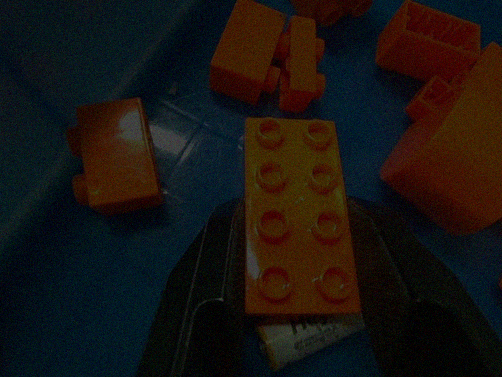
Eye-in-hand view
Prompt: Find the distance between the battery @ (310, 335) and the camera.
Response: 8.5 centimetres.

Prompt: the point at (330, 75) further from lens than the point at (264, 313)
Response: Yes.

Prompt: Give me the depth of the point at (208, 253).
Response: 7.3 centimetres.

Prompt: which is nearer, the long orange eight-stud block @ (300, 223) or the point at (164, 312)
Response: The point at (164, 312).

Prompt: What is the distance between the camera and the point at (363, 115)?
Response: 12.6 centimetres.

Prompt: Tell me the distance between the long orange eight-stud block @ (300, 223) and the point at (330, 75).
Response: 7.1 centimetres.

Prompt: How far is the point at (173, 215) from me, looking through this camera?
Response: 10.0 centimetres.

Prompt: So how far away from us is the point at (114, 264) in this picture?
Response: 9.2 centimetres.

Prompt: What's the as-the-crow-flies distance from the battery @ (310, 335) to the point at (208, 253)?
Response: 3.9 centimetres.

